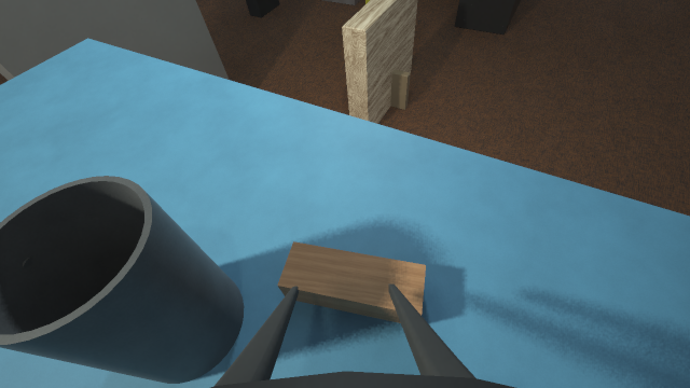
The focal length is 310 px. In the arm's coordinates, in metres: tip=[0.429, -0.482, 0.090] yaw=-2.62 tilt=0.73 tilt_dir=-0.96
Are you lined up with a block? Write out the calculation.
Block: at (350, 280)
Where the gripper would land, going straight down: (352, 328)
Offset right in the picture: about 0.001 m
Offset up in the picture: about 0.021 m
Picture right, in the arm's axes = (cos(yaw), sin(yaw)) = (cos(-2.62), sin(-2.62)) = (-0.867, -0.498)
Picture up, in the arm's axes = (-sin(yaw), cos(yaw)) = (0.498, -0.867)
Move = offset right * picture right + offset up * picture up = 0.001 * (-0.867, -0.498) + 0.021 * (0.498, -0.867) = (0.010, -0.019) m
Target = tip + move = (0.429, -0.482) + (0.010, -0.019) = (0.439, -0.501) m
Length of the move = sqrt(0.010^2 + (-0.019)^2) = 0.021 m
Lined up (within 0.02 m)? 0.021 >= 0.02, so no
